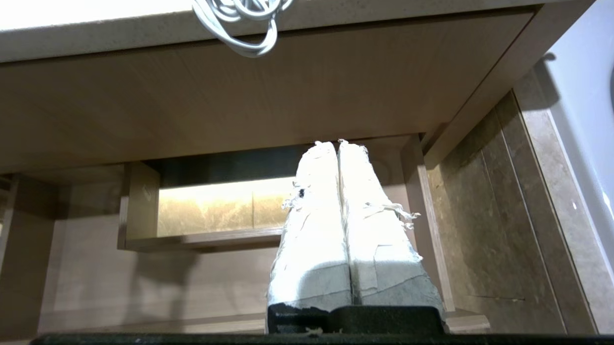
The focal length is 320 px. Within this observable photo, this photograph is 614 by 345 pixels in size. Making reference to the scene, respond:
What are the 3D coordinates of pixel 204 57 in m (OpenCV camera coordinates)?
(-0.118, -0.133, 0.370)

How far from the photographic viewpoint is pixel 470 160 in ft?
2.278

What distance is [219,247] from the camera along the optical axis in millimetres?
784

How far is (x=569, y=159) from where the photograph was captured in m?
0.479

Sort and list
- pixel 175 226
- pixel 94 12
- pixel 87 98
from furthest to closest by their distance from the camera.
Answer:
pixel 175 226 → pixel 87 98 → pixel 94 12

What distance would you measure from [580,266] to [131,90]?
0.655 meters

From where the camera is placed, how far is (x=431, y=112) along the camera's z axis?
1.874 ft

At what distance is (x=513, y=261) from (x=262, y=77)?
53.9 centimetres

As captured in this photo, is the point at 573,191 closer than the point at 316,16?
No

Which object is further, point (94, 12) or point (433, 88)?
point (433, 88)

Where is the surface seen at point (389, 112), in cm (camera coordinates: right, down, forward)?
(14.3, -10.4, 55.7)

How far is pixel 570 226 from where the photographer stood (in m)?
0.452

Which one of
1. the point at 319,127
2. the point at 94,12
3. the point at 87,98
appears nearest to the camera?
the point at 94,12

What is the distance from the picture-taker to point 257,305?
736 mm

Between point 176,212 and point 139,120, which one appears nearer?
point 139,120

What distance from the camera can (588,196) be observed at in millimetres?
456

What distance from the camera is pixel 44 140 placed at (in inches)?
21.31

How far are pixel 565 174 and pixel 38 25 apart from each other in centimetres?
67.8

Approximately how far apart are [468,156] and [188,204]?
0.700 metres

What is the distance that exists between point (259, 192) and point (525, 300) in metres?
0.620

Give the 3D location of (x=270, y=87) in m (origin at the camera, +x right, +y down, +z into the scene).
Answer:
(-0.051, -0.119, 0.445)

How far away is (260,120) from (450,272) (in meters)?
0.673

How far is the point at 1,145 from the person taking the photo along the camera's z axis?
0.542 meters
